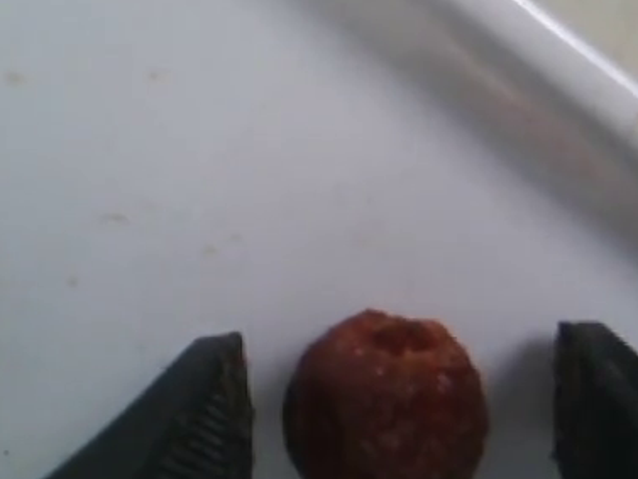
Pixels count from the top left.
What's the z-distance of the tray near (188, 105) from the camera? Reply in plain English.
About 12.4 cm.
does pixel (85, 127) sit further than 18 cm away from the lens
no
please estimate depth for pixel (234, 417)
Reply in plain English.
Roughly 11.3 cm from the viewpoint.
